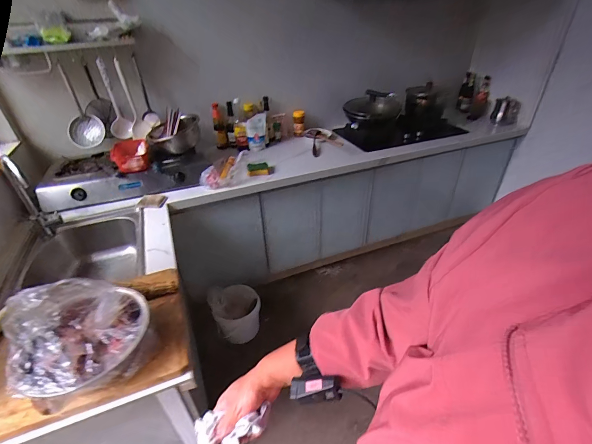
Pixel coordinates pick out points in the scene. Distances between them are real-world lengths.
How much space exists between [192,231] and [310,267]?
89.9 cm

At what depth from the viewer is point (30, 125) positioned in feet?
4.897

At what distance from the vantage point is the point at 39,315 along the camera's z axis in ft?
2.021

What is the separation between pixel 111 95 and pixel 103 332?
129.1cm

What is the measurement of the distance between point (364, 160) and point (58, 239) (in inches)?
57.59

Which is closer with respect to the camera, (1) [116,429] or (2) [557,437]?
(2) [557,437]

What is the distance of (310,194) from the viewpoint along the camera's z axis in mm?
1732

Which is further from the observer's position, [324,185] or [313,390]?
[324,185]

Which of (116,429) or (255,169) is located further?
(255,169)

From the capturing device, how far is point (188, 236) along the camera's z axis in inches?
60.86

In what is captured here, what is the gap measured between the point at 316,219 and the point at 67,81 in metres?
1.434

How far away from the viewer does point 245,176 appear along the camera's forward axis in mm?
1528

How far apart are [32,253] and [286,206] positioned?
111.4 cm

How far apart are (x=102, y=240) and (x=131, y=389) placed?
87.7 cm

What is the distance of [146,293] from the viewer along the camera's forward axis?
2.813 ft

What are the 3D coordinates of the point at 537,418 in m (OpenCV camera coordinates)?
(0.115, 0.094, 0.149)

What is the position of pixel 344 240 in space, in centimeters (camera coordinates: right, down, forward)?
(32.7, 12.5, 213.0)

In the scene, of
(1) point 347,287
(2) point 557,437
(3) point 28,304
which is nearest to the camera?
(2) point 557,437

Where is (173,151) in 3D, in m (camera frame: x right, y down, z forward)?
(-0.584, -0.336, 1.493)

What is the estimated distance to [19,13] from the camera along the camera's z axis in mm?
1315

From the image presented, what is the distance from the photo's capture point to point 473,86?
7.804 feet

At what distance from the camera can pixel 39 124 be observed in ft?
4.916

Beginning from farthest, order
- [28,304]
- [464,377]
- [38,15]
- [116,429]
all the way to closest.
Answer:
[38,15]
[116,429]
[28,304]
[464,377]
